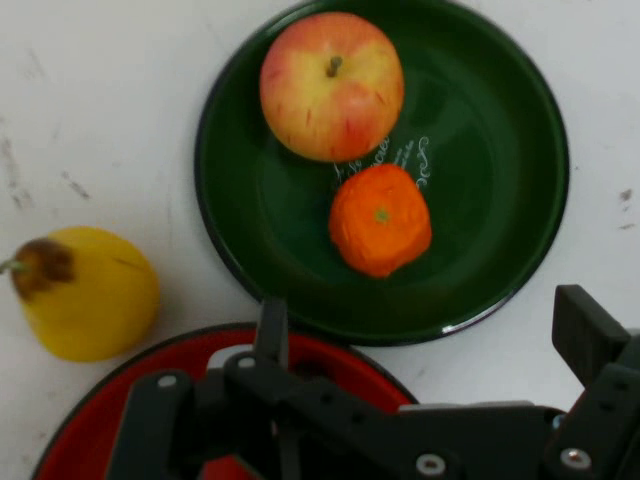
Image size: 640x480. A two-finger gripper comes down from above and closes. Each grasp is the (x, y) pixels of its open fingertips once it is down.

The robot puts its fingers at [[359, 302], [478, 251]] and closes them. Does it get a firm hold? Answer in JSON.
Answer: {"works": false, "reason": "slips"}

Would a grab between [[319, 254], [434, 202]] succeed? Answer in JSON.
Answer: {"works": true}

